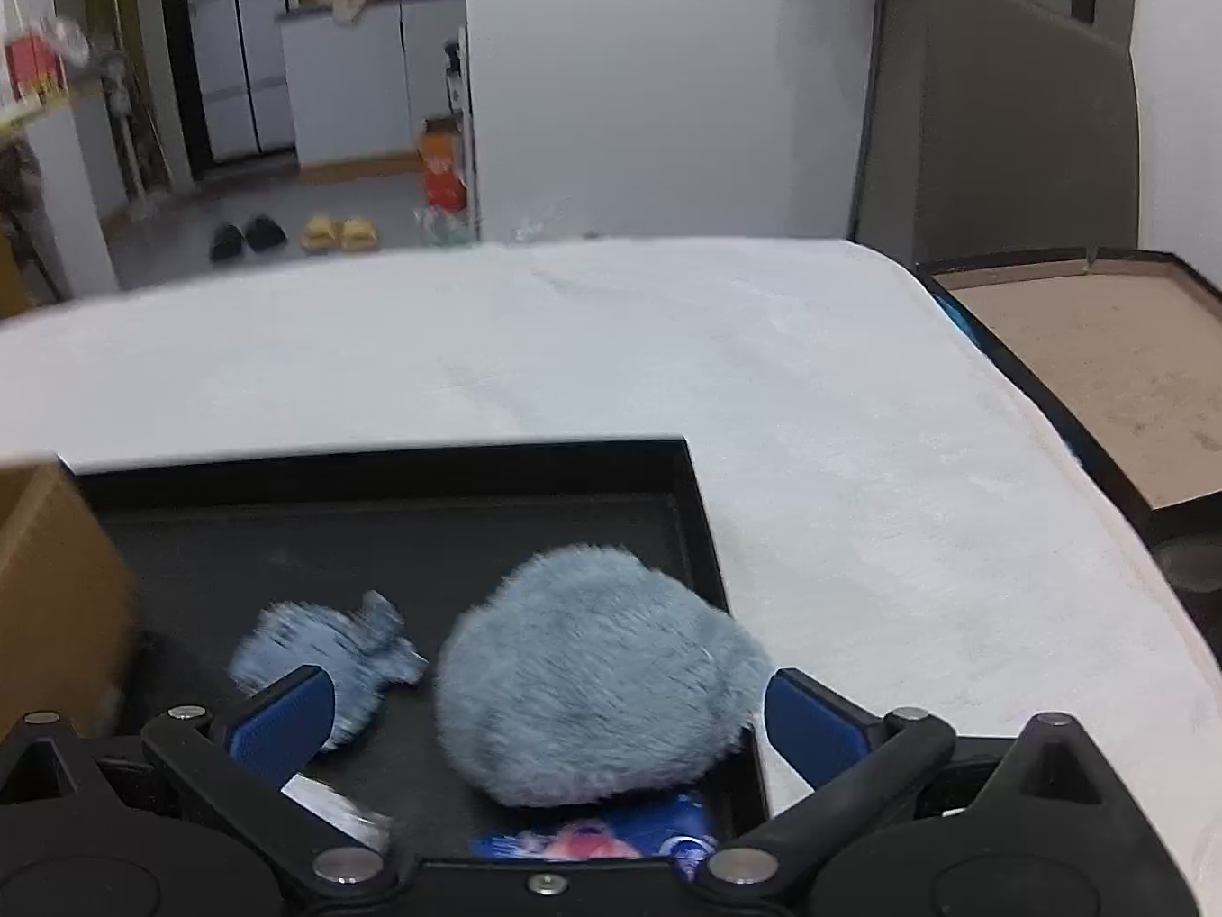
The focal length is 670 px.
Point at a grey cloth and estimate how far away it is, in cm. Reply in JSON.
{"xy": [597, 678], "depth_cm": 16.9}
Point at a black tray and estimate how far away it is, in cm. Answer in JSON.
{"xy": [216, 540], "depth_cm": 30.6}
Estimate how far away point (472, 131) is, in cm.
134.1
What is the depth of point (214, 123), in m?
2.593
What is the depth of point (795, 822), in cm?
6.3
